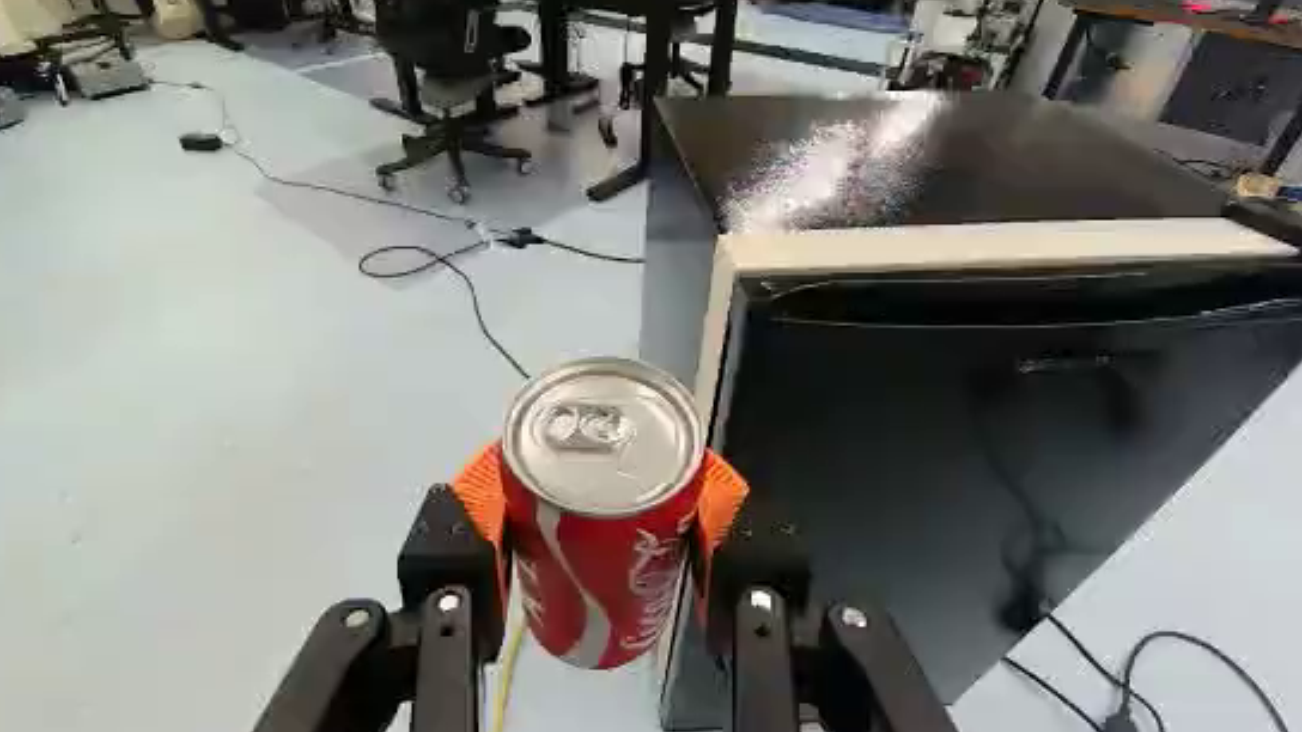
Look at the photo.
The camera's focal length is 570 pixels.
Give me the width of the can, please.
A: 2.5cm
B: 10.6cm
C: 5.2cm
=> C: 5.2cm
